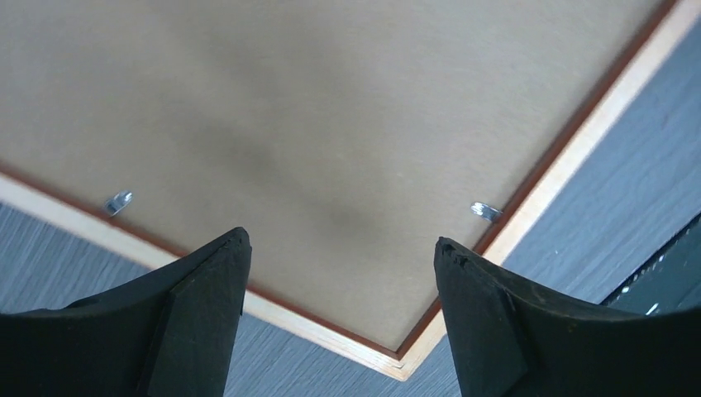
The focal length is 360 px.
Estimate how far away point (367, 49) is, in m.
0.191
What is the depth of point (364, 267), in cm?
23.2
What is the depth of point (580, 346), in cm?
5.6
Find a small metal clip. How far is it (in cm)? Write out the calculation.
Position in the image: (480, 208)
Edge pixels: (472, 206), (498, 217)
Size in the image = sqrt((498 - 472)**2 + (217 - 206)**2) = 28 px
True size ~ 1.7 cm
Distance from the camera = focal length * true size / size in the image = 360 * 1.7 / 28 = 21.9 cm
